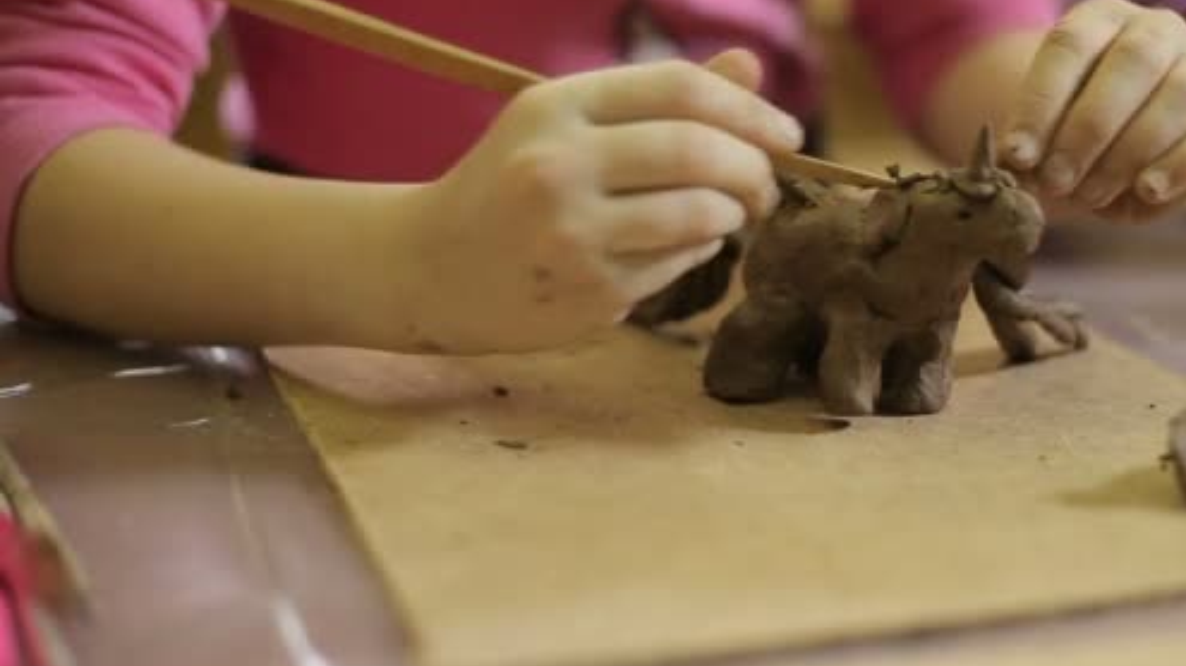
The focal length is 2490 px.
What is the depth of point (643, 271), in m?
0.600
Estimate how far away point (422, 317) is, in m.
0.621
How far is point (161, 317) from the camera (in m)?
0.660
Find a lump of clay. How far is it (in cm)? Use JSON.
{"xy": [882, 288], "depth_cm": 63.6}
